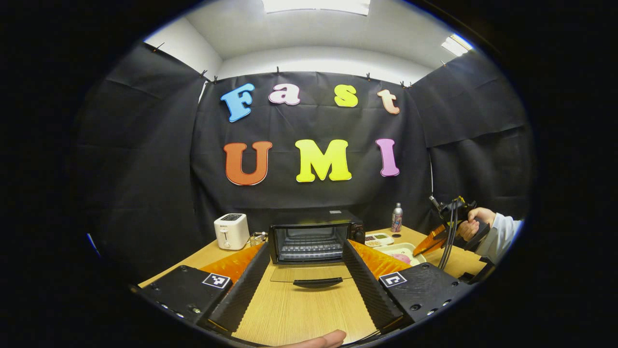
In camera coordinates, point (244,281) has a depth of 7.0 cm.
Point (210,193) is at a depth of 79.2 cm.
The distance between the lens and point (232,198) is 81.6 cm.
